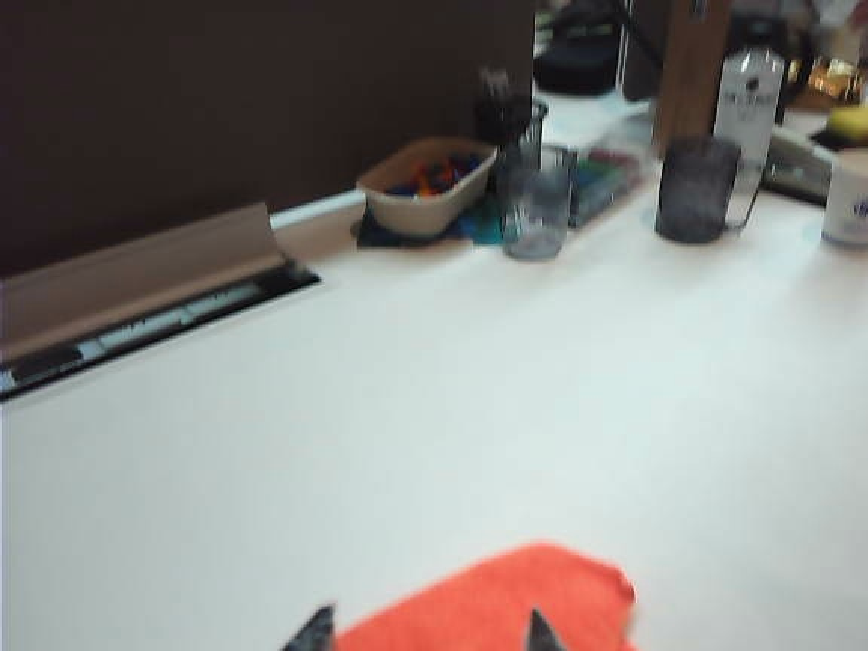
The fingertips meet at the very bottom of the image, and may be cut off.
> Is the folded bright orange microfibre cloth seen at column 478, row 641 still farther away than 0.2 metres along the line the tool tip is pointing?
no
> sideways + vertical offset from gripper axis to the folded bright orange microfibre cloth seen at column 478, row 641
left by 0.001 metres; down by 0.215 metres
